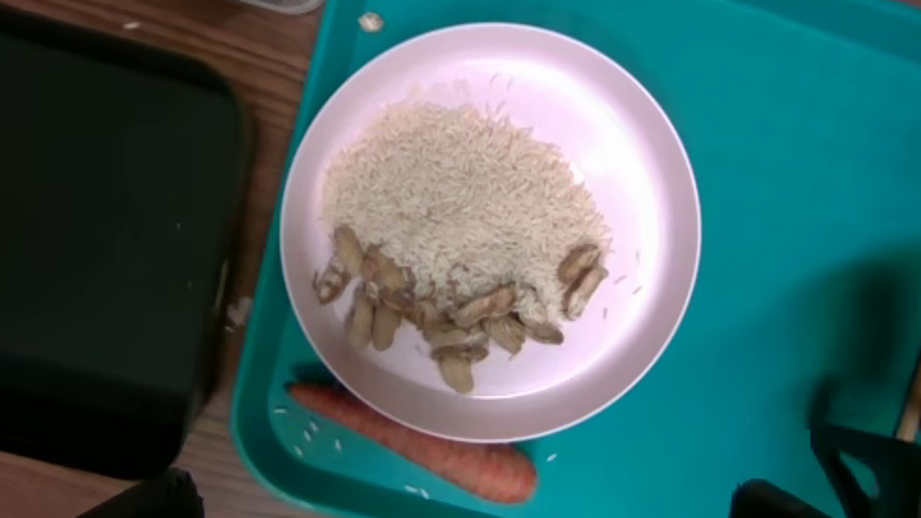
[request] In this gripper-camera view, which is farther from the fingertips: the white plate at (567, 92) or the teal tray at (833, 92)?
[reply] teal tray
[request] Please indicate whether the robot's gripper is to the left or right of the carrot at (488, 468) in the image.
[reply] left
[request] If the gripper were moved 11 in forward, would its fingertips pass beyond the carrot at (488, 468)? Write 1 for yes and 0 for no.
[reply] 1
